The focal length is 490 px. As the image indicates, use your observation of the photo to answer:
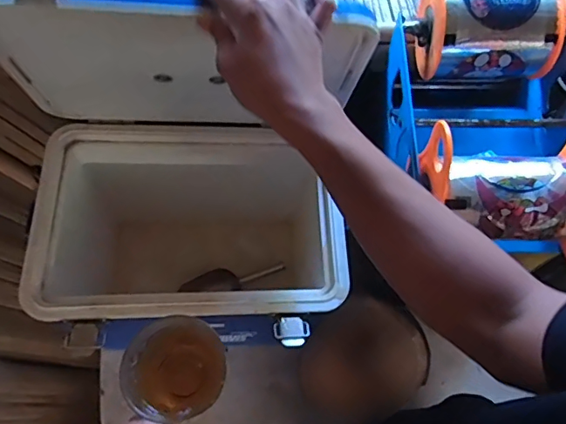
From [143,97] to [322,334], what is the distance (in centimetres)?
45.3

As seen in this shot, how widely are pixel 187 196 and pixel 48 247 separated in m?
0.330

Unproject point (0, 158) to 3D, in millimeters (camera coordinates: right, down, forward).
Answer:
(-462, -88, 833)

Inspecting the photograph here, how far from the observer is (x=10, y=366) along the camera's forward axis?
0.794 metres

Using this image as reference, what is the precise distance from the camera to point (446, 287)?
14.53 inches

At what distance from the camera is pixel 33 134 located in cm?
79.5

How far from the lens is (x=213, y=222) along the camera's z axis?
894 millimetres

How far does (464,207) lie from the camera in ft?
1.483

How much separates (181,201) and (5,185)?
28.4 cm

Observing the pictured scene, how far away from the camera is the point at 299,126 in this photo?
37.1cm

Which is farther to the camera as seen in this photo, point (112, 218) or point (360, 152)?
point (112, 218)

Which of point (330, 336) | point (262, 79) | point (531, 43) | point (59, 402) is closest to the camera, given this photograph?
point (262, 79)

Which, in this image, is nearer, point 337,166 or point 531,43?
point 337,166

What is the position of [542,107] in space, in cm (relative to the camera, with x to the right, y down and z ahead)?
(34.3, -13.8, 63.0)

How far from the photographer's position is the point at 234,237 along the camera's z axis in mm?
881

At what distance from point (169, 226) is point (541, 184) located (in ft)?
2.070

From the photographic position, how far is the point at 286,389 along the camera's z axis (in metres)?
0.826

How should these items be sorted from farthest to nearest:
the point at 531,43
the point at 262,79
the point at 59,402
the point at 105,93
the point at 59,402 → the point at 105,93 → the point at 531,43 → the point at 262,79

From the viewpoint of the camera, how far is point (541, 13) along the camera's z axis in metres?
0.524

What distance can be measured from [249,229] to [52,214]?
0.347 metres

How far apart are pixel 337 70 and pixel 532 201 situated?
254mm

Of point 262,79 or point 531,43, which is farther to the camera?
point 531,43

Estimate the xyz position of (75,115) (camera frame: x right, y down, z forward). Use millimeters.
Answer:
(-262, -123, 637)
